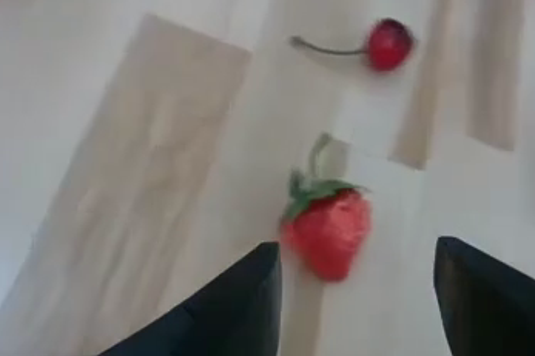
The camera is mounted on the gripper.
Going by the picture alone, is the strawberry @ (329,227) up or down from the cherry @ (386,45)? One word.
Down.
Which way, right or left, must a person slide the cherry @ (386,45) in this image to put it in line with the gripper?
Left.
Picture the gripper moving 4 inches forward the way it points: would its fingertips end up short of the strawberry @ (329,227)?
No.
